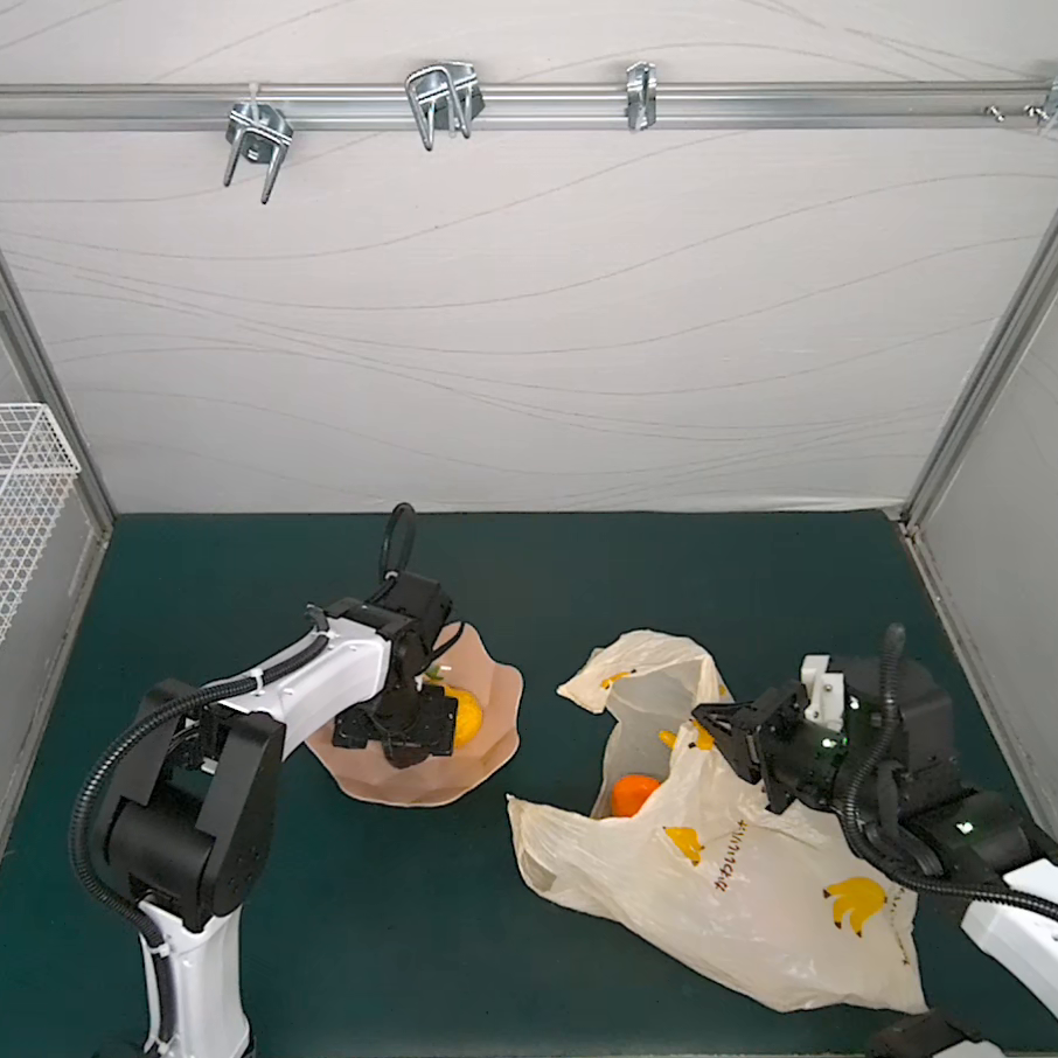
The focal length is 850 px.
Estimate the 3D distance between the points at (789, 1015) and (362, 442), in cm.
83.9
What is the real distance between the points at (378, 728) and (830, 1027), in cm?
51.2
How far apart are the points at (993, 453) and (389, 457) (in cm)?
81.5
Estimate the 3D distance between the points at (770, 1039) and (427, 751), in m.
0.418
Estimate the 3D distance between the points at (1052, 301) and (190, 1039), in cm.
116.0
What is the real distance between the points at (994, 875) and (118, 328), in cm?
103.7
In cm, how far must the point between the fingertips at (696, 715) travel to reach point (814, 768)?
14.0
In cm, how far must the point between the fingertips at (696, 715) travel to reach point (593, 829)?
14.7
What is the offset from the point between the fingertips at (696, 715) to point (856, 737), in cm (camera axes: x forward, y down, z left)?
-17.6, -0.9, -7.0
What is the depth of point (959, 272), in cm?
100.0
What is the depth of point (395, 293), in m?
0.995
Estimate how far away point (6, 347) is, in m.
1.021
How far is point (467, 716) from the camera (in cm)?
97.4
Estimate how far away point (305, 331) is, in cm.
104.7
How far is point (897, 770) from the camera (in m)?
0.589
